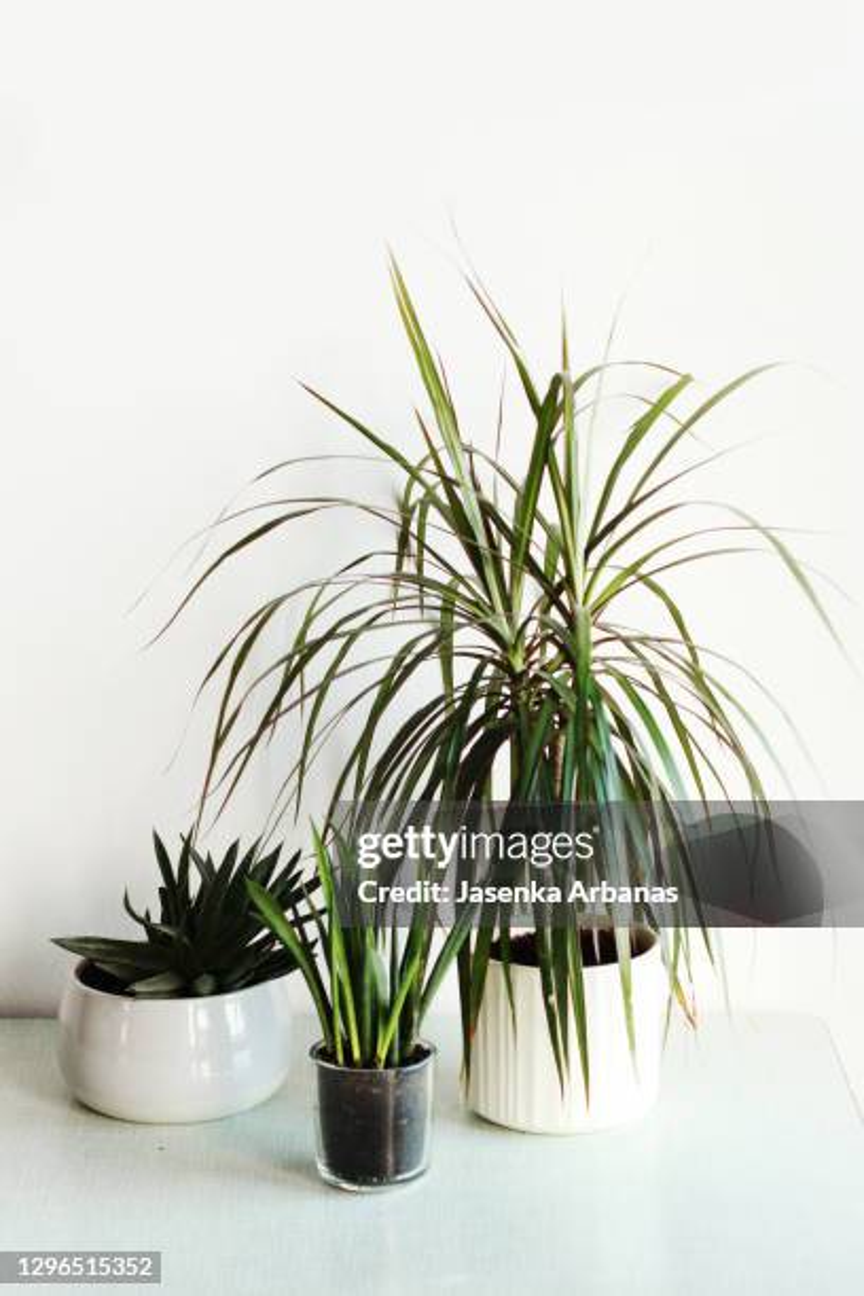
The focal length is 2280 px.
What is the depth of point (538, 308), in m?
1.734
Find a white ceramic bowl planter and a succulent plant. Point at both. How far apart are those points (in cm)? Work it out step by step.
White ceramic bowl planter: at (174, 1051), depth ≈ 156.9 cm
Succulent plant: at (200, 926), depth ≈ 160.6 cm
Difference in the image plane ≈ 8.2 cm
Depth difference = 160.6 − 156.9 = 3.7 cm
Straight-line distance = √(difference in the image plane² + depth difference²) = √(8.2² + 3.7²) = 9.0 cm
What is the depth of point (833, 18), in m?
1.715
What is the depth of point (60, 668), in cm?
176.9
